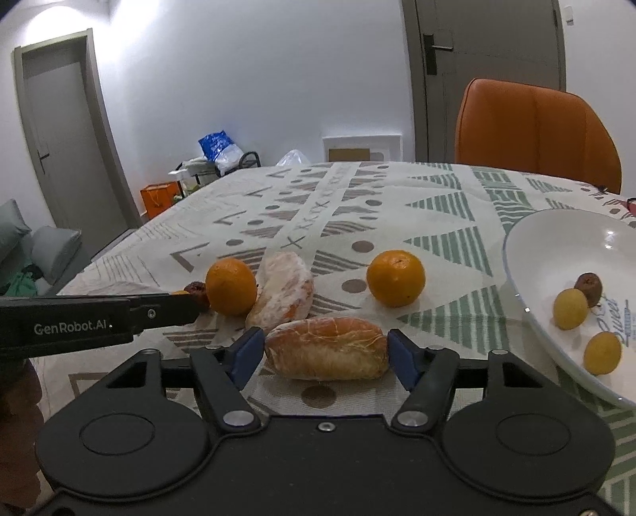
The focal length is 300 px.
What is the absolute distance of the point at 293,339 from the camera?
0.165 metres

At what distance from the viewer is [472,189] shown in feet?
1.075

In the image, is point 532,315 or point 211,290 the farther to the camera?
point 211,290

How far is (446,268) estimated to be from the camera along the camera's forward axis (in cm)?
22.0

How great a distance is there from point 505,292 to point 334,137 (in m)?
1.606

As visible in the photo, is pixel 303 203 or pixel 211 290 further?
pixel 303 203

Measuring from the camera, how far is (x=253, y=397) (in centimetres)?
15.3

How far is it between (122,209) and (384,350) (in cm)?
287.9

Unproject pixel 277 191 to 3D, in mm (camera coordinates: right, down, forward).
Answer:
(-70, -99, 410)

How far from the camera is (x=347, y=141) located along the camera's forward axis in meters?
1.597

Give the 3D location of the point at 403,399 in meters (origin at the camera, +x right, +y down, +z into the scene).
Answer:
(0.040, 0.072, 0.140)

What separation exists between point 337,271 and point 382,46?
155.7 cm

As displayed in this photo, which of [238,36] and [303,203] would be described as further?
[238,36]

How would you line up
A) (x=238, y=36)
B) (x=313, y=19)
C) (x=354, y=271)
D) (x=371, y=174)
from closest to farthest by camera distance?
(x=354, y=271)
(x=371, y=174)
(x=313, y=19)
(x=238, y=36)

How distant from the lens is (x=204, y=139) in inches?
66.17

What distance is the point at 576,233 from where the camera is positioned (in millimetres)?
191

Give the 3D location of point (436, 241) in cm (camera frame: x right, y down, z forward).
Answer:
(9.7, -1.8, 25.1)

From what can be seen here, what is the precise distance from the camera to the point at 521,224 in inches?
7.59

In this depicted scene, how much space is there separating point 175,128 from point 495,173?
2268 mm

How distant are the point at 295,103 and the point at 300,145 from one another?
26.6 centimetres

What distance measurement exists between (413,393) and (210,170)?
2105mm

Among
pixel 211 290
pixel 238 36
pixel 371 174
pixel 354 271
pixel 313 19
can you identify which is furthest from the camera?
pixel 238 36

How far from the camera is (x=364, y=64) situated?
1.339m
